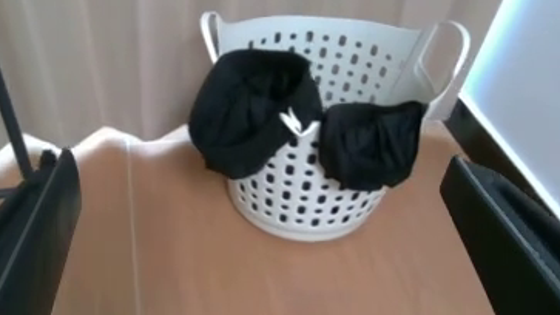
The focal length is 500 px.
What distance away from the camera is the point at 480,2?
1146 mm

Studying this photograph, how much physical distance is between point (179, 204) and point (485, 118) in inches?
29.06

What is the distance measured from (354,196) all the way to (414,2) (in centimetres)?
45.9

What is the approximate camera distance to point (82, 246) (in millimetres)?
961

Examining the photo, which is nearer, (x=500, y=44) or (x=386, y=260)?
(x=386, y=260)

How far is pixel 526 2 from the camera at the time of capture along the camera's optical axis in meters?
1.112

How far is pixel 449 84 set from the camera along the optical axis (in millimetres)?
874

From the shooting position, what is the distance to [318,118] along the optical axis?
791 millimetres

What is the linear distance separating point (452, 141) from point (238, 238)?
25.44 inches

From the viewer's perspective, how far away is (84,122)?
3.707ft

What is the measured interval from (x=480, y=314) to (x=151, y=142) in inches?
31.67

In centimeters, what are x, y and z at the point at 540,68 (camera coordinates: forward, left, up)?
(108.8, -52.1, 17.5)

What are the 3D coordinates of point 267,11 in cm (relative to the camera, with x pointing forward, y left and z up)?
(105.5, 2.7, 29.5)

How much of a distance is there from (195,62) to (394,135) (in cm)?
50.1

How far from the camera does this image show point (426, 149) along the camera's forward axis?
1313 millimetres

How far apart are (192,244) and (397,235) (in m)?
0.430

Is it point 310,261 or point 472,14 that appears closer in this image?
point 310,261

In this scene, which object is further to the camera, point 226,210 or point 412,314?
point 226,210

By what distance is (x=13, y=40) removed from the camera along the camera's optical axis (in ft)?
3.127

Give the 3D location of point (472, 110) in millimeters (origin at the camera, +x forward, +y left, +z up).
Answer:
(1266, -456, 109)

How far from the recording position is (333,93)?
116.5 cm
